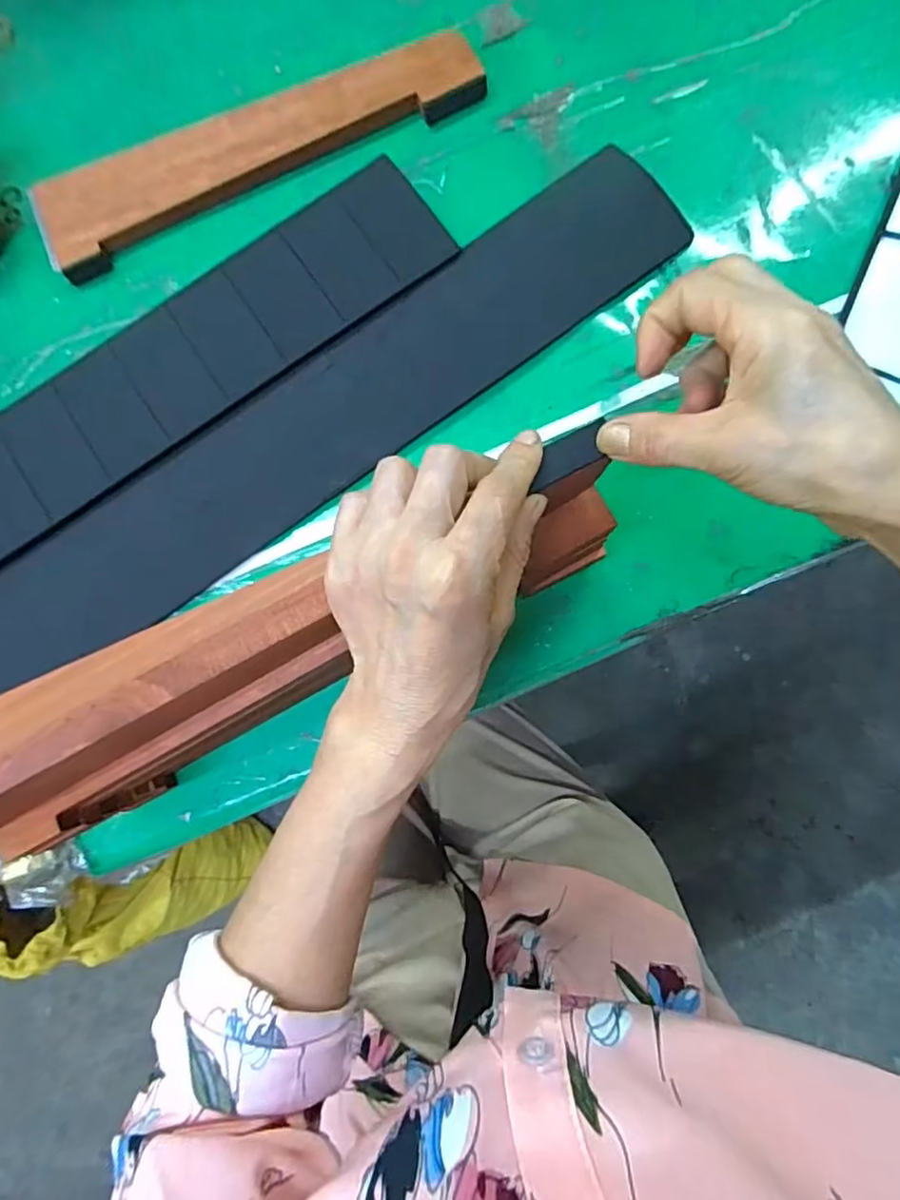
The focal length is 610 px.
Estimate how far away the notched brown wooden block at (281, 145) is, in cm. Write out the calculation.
Endpoints: (44, 240), (483, 65)
True span ≈ 36.2 cm
Apparent span = sqrt((483 - 44)^2 + (240 - 65)^2) = 473 px
Depth = focal length * true span / apparent span = 610 * 36.2 / 473 = 46.7 cm
